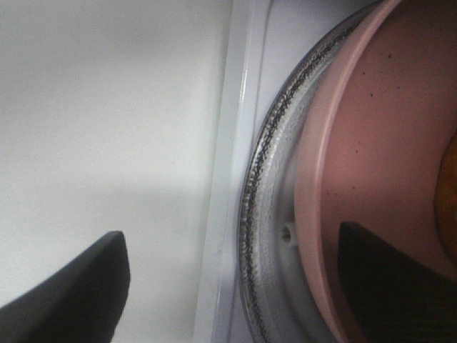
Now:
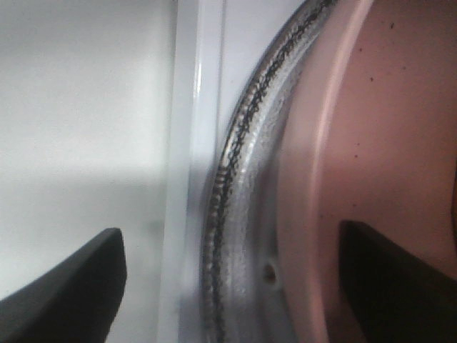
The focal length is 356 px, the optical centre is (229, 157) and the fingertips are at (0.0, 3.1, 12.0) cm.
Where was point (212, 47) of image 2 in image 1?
[255, 62]
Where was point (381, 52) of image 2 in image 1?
[380, 75]
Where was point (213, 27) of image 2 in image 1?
[257, 45]
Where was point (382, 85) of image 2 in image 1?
[380, 100]
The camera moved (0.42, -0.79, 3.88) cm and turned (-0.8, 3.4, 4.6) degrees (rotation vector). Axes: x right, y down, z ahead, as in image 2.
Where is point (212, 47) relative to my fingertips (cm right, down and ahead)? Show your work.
Same point in image 1: (255, 62)
Lens distortion: small
Corrected for the turn = (255, 62) rotated by (0.8, -3.4, -4.6) degrees = (226, 56)
Disparity in x = 226 - 212 = 14 px
Pixels from centre = 226 - 229 = -3 px
Depth = (focal length · move right - pixels from centre · move ahead) / disparity = (356 · 0.42 - (-3) · 3.88) / 14 = (149.52 - (-11.64)) / 14 = 161.16 / 14 = 11.5 cm
Right of the camera = (x - centre x) · depth / focal length = (212 - 229) · 11.5 / 356 = -0.5 cm
Down from the camera = (y - centre y) · depth / focal length = (47 - 157) · 11.5 / 356 = -3.6 cm
Offset = (right, down, depth) - fingertips = (-0.5, -3.6, 11.5) - (0.0, 3.1, 12.0) = (-0.5, -6.7, -0.5) cm
Between the fingers? no
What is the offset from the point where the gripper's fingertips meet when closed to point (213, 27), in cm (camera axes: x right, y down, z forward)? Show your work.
Same point in image 1: (257, 45)
Lens distortion: small
Corrected for the turn = (257, 45) rotated by (0.8, -3.4, -4.6) degrees = (227, 39)
Disparity in x = 227 - 213 = 14 px
Pixels from centre = 227 - 229 = -2 px
Depth = (focal length · move right - pixels from centre · move ahead) / disparity = (356 · 0.42 - (-2) · 3.88) / 14 = (149.52 - (-7.76)) / 14 = 157.28 / 14 = 11.2 cm
Right of the camera = (x - centre x) · depth / focal length = (213 - 229) · 11.2 / 356 = -0.5 cm
Down from the camera = (y - centre y) · depth / focal length = (27 - 157) · 11.2 / 356 = -4.1 cm
Offset = (right, down, depth) - fingertips = (-0.5, -4.1, 11.2) - (0.0, 3.1, 12.0) = (-0.5, -7.2, -0.8) cm
Between the fingers? no
